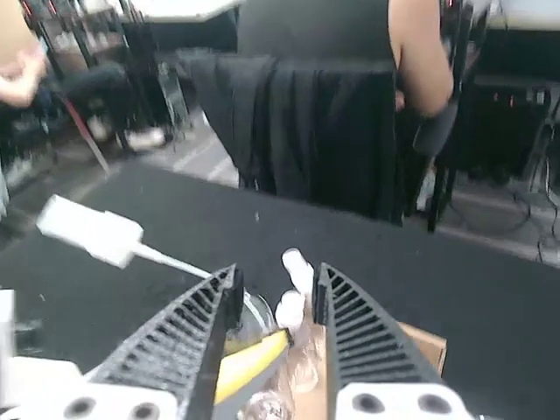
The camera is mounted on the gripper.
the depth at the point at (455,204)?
144.4 centimeters.

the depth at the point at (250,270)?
52.3 centimeters.

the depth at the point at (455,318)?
43.3 centimeters.

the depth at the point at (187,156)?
201.3 centimeters.

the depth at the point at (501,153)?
142.2 centimeters.

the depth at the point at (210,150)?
202.0 centimeters.

